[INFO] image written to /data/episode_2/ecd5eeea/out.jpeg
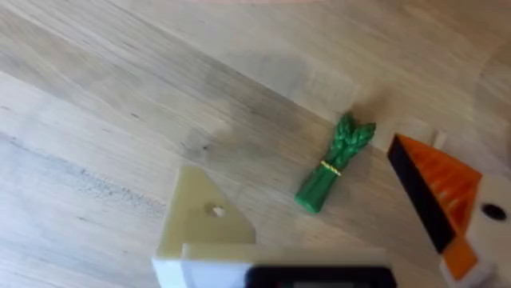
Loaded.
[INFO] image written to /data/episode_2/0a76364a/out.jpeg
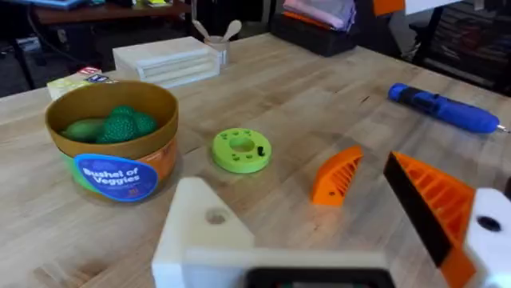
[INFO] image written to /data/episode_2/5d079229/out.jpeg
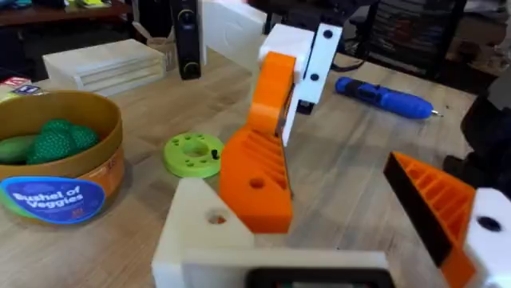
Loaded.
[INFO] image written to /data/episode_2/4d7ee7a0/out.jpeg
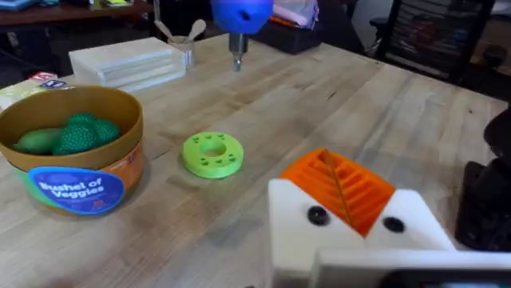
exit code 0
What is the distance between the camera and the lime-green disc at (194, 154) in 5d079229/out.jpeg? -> 43.0 cm
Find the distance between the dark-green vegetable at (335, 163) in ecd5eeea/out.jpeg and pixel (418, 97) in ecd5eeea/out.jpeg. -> 12.0 cm
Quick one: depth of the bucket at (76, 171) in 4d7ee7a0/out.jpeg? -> 27.3 cm
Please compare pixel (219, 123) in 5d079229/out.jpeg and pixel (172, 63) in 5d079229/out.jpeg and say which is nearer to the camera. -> pixel (219, 123) in 5d079229/out.jpeg
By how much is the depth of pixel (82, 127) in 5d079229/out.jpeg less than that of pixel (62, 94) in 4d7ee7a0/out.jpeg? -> 5.8 cm
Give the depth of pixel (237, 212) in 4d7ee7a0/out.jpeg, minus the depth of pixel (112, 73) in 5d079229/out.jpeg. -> -19.6 cm
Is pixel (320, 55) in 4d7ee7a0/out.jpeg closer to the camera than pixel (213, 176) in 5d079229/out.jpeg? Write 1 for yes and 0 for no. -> 0
